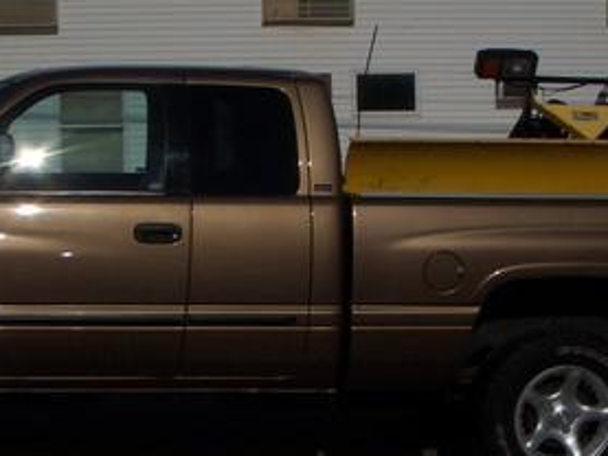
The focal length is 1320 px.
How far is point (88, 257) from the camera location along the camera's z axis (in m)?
5.64

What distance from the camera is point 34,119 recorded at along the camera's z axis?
230 inches

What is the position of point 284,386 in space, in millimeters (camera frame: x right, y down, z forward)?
(-91, 711, 5937)

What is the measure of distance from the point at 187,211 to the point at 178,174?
19cm

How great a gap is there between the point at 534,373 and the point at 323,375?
95 centimetres

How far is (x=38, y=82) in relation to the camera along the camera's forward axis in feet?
19.2

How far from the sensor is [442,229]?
231 inches

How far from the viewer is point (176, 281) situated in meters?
5.72

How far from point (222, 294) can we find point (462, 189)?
128 cm

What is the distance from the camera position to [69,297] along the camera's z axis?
222 inches

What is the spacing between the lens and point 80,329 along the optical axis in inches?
223

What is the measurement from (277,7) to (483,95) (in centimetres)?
314

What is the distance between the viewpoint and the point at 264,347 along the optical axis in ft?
19.1

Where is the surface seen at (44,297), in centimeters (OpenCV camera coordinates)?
(-112, 30, 563)

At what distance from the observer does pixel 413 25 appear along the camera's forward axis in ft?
60.6

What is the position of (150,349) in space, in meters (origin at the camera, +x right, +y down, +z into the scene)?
(-0.67, 0.53, 5.75)

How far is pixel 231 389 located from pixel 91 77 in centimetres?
154

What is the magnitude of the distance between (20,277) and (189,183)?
2.78 ft
